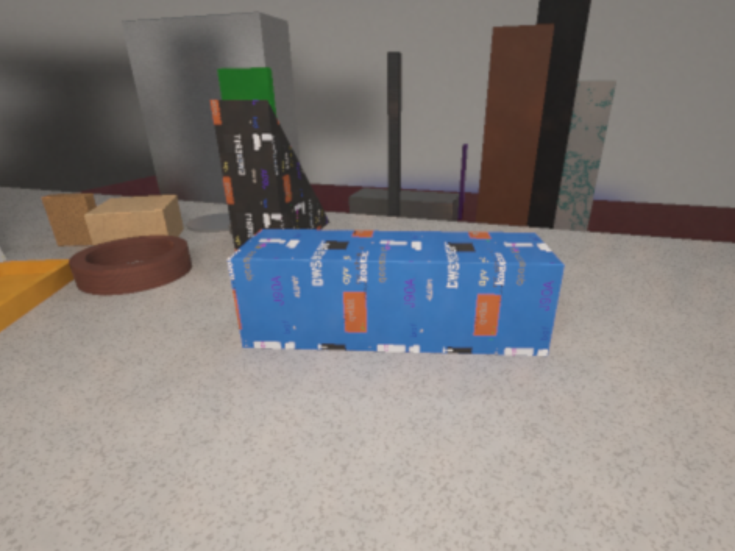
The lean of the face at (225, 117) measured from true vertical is 0 degrees.
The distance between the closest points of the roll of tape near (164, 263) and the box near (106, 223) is 1.9 centimeters.
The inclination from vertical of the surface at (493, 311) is 0 degrees.
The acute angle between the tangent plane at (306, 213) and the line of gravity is 0 degrees.
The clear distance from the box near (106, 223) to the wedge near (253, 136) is 8.3 centimeters.
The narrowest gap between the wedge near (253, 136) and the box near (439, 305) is 11.2 centimeters.
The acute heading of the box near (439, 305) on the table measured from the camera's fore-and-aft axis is 84 degrees.
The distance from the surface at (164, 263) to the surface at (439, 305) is 26.7 centimeters.
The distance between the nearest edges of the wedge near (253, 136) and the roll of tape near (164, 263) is 4.5 centimeters.
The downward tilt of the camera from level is 23 degrees.
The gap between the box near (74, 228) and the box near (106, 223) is 0.7 centimeters.
